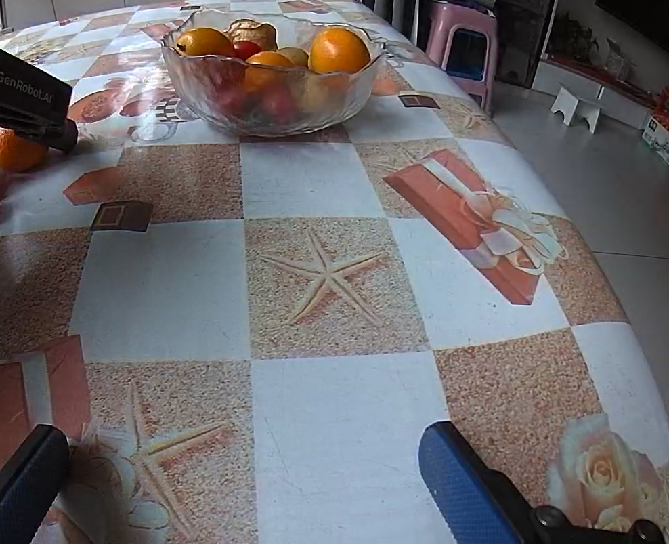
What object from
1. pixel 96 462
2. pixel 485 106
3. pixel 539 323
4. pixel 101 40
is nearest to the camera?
pixel 96 462

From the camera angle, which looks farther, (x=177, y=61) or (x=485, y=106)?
(x=485, y=106)

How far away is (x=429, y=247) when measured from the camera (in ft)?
0.571

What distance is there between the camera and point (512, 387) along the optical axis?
133mm

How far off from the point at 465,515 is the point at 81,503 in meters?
0.100

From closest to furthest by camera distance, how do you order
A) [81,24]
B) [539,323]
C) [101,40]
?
[539,323] < [101,40] < [81,24]

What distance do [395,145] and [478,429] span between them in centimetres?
16.1

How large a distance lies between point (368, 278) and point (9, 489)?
0.134m

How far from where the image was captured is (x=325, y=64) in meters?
0.206

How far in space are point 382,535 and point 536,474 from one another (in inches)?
2.17

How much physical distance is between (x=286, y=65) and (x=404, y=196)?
0.324ft

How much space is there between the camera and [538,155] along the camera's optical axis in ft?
5.096

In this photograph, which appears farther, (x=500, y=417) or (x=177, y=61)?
(x=177, y=61)

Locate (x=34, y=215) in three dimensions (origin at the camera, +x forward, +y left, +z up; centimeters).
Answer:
(15.5, 13.6, 3.0)

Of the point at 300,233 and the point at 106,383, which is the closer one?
the point at 106,383

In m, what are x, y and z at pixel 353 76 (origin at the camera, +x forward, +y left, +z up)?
(0.192, -0.014, 0.097)

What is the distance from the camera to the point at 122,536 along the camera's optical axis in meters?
0.082

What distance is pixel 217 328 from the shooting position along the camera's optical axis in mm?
132

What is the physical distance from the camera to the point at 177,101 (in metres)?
0.243

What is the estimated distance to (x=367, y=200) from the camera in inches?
7.48

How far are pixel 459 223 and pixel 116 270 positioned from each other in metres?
0.149

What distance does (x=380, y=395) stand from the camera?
126mm

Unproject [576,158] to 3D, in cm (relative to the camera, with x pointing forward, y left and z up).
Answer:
(164.9, -114.6, 53.5)
